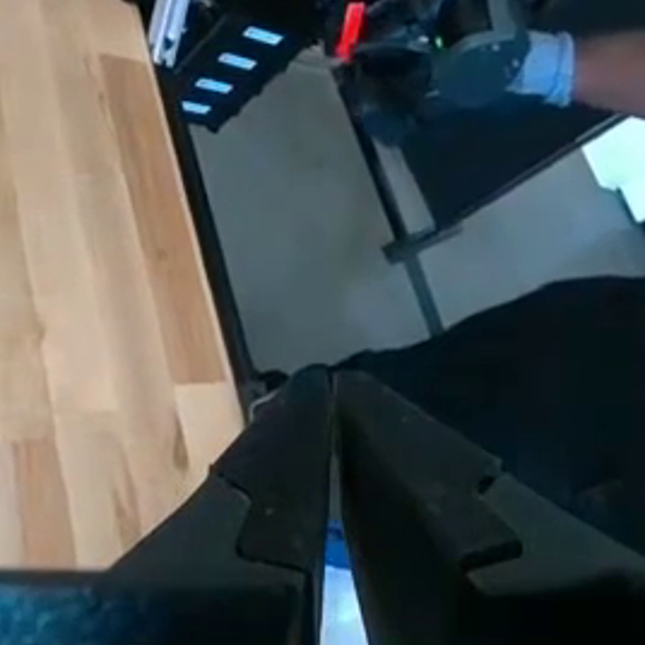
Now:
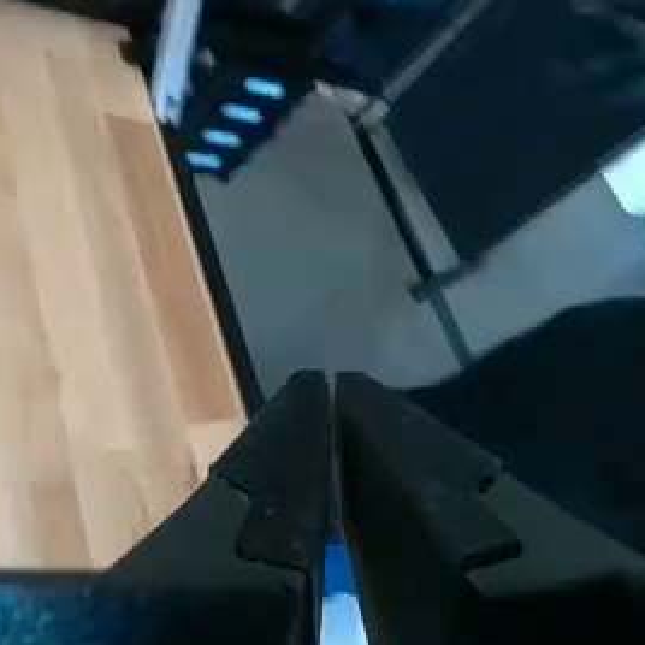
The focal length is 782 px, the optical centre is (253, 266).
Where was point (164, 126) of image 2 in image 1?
[160, 69]
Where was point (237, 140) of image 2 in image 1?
[229, 89]
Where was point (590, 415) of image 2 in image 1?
[567, 390]
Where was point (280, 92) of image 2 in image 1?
[276, 40]
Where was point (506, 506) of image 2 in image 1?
on the gripper
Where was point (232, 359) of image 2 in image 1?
[221, 319]
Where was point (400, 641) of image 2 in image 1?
on the gripper
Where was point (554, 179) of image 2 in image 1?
[537, 148]
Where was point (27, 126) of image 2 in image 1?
[17, 61]
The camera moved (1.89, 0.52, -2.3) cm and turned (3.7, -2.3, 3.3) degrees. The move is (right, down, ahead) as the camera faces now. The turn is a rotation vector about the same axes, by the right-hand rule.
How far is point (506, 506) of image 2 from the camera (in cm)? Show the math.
Match in image 1: it moves with the camera, so can't triangulate
Estimated depth ≈ 6.6 cm
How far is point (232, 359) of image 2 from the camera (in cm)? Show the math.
Match in image 1: (221, 319)
Lens distortion: small
Without the rotation = (221, 319) rotated by (-3.7, 2.3, -3.3) degrees = (257, 371)
Shift in x = 257 - 232 = 25 px
Pixels from centre = 257 - 253 = 4 px
Depth = (focal length × move right - pixels from centre × move ahead) / shift = (782 × 1.89 - 4 × (-2.3)) / 25 = (1477.98 - (-9.2)) / 25 = 1487.18 / 25 = 59.5 cm
